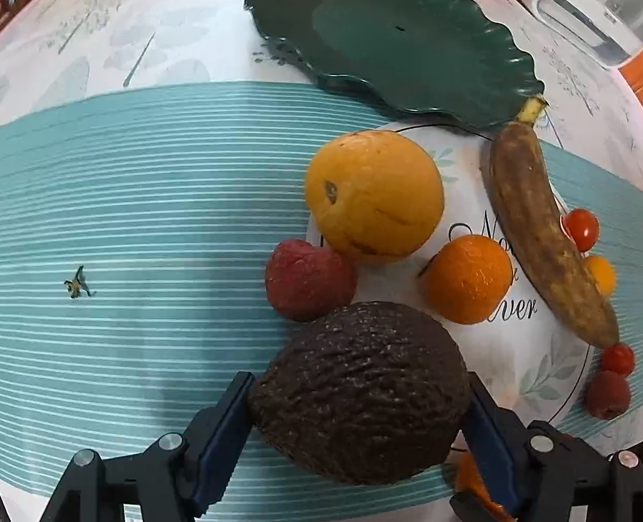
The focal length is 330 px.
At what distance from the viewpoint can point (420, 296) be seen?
5.76 inches

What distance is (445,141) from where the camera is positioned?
0.18 m

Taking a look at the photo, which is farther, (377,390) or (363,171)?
(363,171)

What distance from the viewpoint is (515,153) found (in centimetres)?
14.7

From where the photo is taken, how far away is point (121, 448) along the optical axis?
0.338 ft

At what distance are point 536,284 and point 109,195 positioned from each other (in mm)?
230

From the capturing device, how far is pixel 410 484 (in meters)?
0.12

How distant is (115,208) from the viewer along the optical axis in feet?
0.44

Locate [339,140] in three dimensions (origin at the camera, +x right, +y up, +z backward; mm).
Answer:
(6, 45, -114)

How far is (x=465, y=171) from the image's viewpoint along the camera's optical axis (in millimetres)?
176

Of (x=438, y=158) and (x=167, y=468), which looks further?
(x=438, y=158)

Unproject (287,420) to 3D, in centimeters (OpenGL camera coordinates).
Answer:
(-1.0, -4.2, -7.9)

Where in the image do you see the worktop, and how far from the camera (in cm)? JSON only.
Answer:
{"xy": [88, 210], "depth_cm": 13.2}

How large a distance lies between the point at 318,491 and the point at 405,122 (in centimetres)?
20.0

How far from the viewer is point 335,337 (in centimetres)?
8.7

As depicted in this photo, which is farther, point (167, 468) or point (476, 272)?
point (476, 272)

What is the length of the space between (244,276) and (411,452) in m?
0.10

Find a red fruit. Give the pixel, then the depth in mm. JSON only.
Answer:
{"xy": [309, 279], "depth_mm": 110}

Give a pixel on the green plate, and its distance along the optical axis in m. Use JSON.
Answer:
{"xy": [396, 36], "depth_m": 0.202}

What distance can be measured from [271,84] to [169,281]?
0.410 ft
